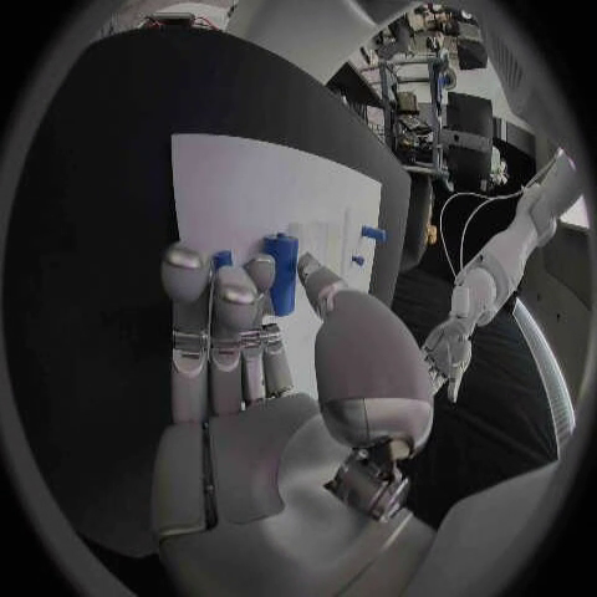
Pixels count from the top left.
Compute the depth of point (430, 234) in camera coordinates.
Approx. 159.5 cm.
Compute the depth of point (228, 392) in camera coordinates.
Approx. 8.5 cm.
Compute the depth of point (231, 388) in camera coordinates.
Approx. 8.6 cm.
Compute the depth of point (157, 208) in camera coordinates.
Approx. 9.0 cm.
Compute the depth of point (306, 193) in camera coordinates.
Approx. 17.5 cm.
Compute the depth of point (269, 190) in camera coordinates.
Approx. 14.4 cm.
